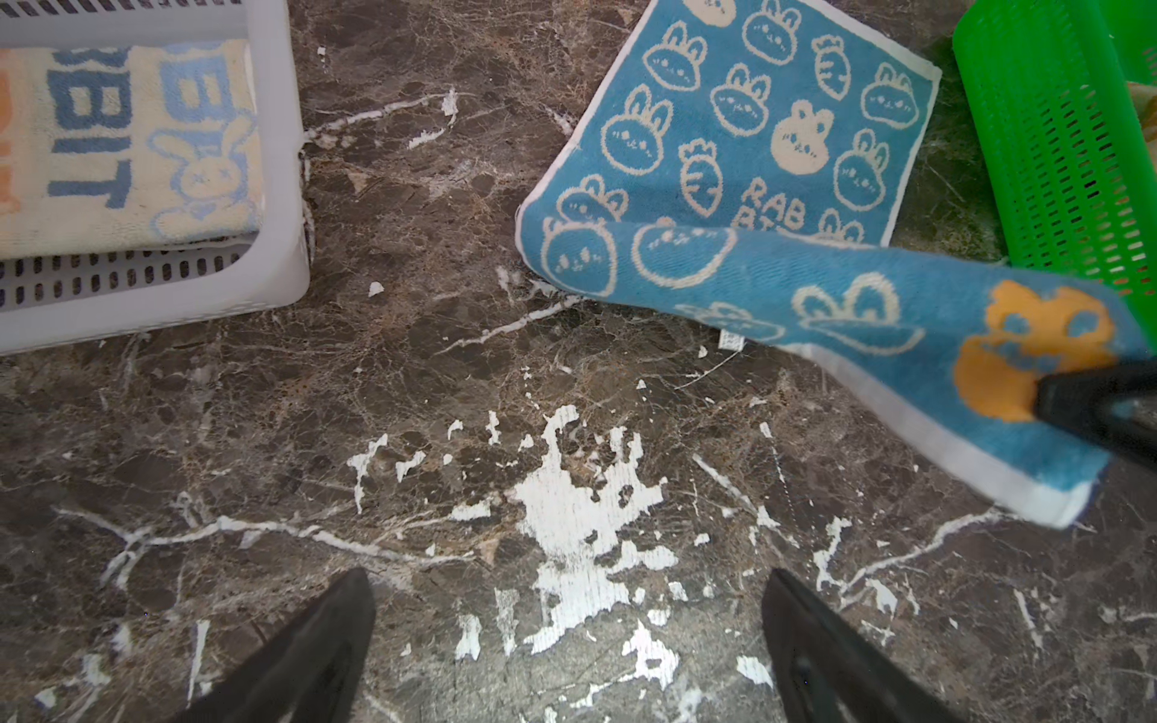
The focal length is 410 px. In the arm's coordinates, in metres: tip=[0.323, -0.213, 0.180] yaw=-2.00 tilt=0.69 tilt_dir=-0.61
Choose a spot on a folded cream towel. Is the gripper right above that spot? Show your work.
Folded cream towel: at (125, 143)
Spot straight below the gripper: (519, 506)
Offset right in the picture ≈ -0.234 m
Offset up in the picture ≈ 0.200 m
Picture right, in the arm's axes = (cos(yaw), sin(yaw)) = (cos(-2.00), sin(-2.00)) = (-0.416, -0.909)
Picture up, in the arm's axes = (-sin(yaw), cos(yaw)) = (0.909, -0.416)
Move = offset right × picture right + offset up × picture up = -0.234 × (-0.416, -0.909) + 0.200 × (0.909, -0.416) = (0.279, 0.130) m
New position = tip + move = (0.323, -0.213) + (0.279, 0.130) = (0.602, -0.083) m
Distance to move = √(0.279² + 0.130²) = 0.308 m
Lined up (within 0.02 m)? 0.308 ≥ 0.02, so no
